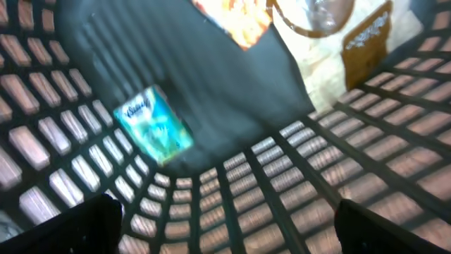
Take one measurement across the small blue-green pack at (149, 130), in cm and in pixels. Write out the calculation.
True size: about 5.0 cm
Edge pixels: (133, 141), (174, 114)
Size in pixels = sqrt((174 - 133)^2 + (141 - 114)^2) = 49 px
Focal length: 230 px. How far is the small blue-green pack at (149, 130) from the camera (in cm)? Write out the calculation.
Depth = focal length * true size / size in pixels = 230 * 5.0 / 49 = 23.5 cm
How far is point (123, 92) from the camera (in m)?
0.252
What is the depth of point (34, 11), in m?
0.191
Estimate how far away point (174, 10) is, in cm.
23.7
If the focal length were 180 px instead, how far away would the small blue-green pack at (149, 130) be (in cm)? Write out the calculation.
Depth = focal length * true size / size in pixels = 180 * 5.0 / 49 = 18.4 cm
